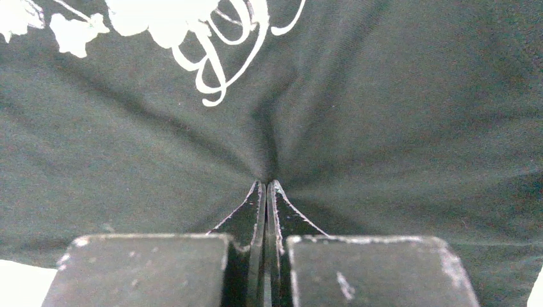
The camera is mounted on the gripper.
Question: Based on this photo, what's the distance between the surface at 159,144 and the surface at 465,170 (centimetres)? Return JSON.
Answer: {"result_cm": 16.2}

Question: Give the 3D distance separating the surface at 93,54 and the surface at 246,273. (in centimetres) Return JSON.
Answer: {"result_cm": 14.6}

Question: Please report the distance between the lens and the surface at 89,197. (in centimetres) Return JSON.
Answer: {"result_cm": 16.1}

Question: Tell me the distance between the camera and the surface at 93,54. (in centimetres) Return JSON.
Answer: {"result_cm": 14.1}

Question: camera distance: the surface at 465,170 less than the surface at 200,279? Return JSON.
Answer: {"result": false}

